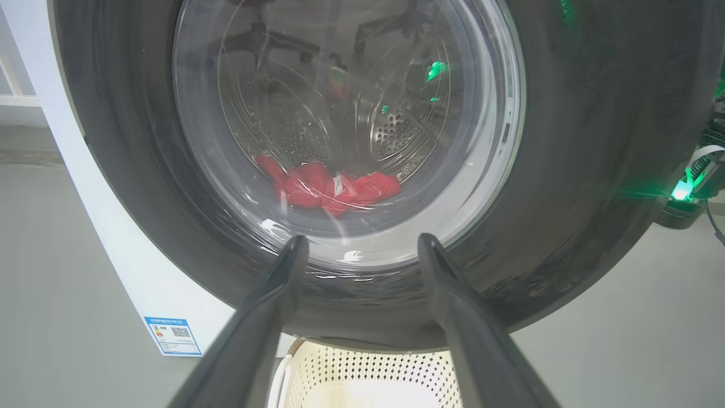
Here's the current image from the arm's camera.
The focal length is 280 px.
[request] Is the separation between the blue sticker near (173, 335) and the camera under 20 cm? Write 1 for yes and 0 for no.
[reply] 0
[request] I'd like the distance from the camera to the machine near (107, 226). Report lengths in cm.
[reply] roughly 34 cm
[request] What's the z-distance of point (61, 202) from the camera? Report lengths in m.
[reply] roughly 0.91 m
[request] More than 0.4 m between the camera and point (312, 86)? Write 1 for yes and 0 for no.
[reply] 0
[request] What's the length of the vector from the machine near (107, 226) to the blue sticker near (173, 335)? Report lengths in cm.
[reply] roughly 24 cm
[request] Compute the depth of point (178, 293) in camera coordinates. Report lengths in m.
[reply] roughly 0.41 m
